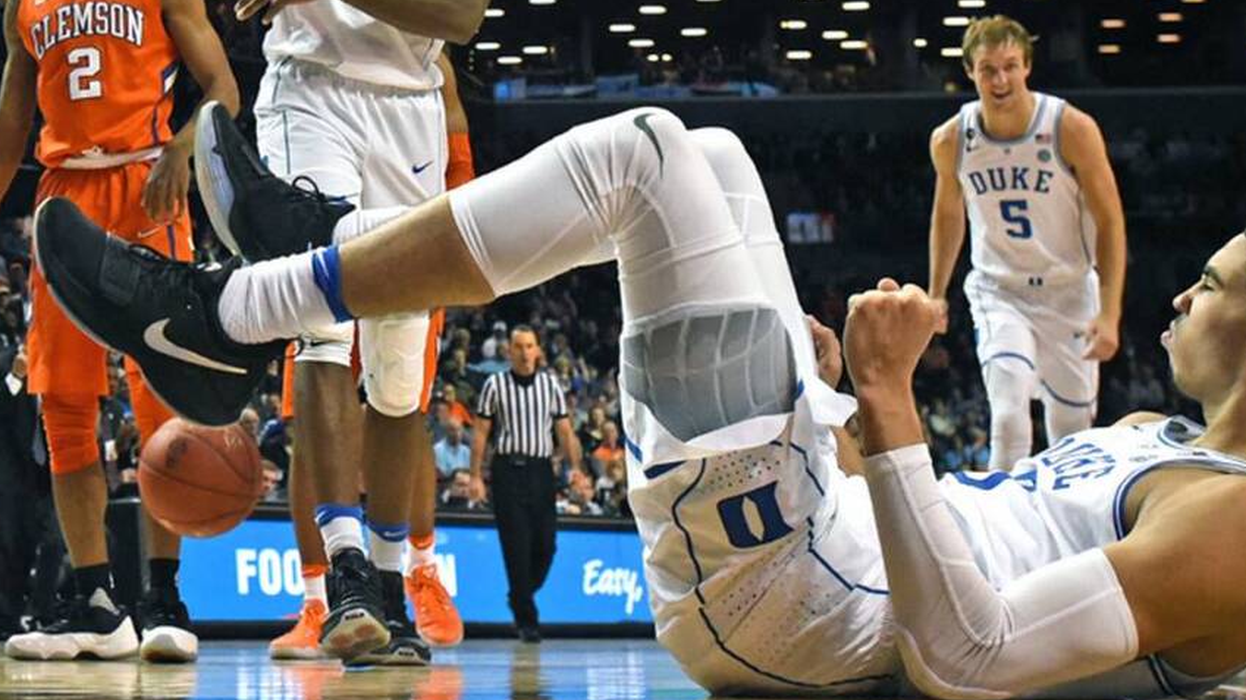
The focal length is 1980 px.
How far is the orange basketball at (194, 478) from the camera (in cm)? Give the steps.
Endpoints: (136, 478), (267, 478)
Real size ≈ 32.6 cm
Size in the image = 267 - 136 = 131 px
Distance = focal length * real size / size in the image = 1980 * 32.6 / 131 = 492.7 cm
